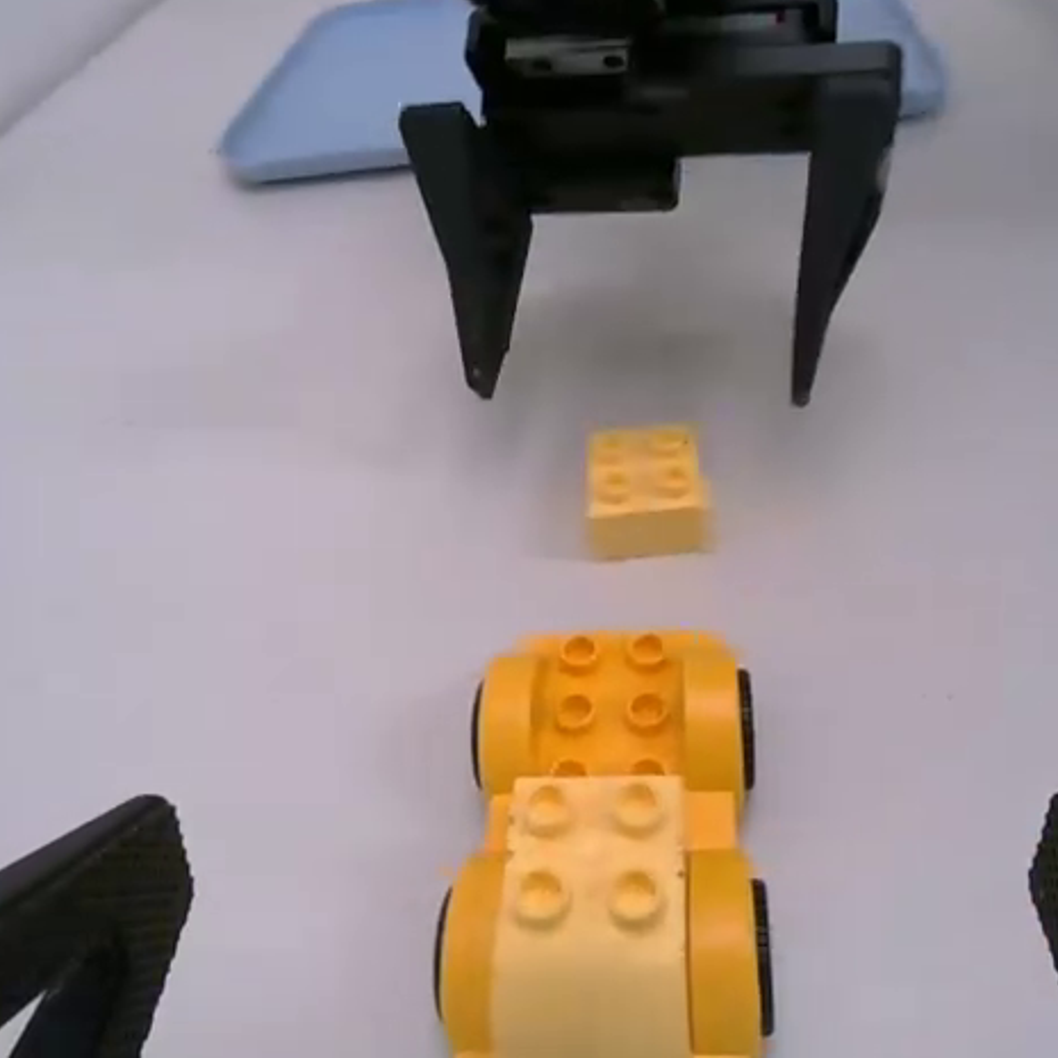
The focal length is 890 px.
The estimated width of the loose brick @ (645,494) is 3.4 cm.
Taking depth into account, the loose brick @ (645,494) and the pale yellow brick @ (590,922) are 12.5 cm apart.
